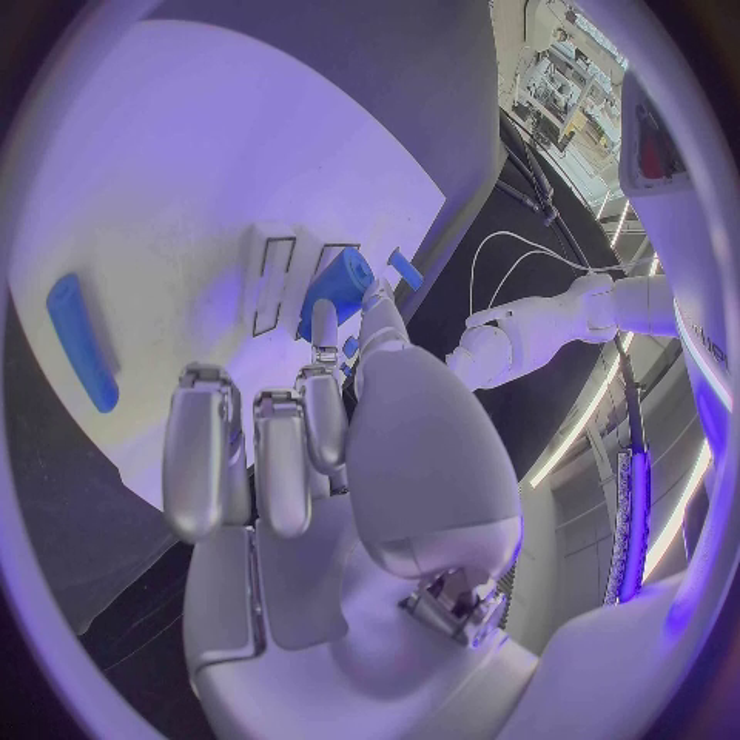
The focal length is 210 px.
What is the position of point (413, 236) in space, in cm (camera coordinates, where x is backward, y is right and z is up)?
(-25.5, 6.9, 14.4)

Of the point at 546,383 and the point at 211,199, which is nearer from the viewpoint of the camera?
the point at 211,199

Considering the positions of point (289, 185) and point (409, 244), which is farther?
point (409, 244)

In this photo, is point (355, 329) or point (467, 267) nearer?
point (355, 329)

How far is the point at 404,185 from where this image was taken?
0.530 feet

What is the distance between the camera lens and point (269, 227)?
3.57 inches

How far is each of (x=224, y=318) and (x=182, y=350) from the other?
0.095 ft

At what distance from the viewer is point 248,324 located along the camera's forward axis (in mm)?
118

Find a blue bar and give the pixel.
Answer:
(80, 344)

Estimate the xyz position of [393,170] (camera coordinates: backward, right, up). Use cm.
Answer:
(-13.6, 2.5, 12.7)

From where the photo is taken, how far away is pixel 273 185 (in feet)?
0.259

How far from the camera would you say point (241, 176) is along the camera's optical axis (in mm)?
64

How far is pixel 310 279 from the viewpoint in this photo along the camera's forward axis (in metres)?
0.128

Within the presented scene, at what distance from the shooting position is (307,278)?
0.125 m

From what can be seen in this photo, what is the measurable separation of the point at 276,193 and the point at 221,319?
6.5cm

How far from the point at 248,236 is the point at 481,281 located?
2.444ft

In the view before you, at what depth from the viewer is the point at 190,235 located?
0.201 feet

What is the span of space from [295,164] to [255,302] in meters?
0.064
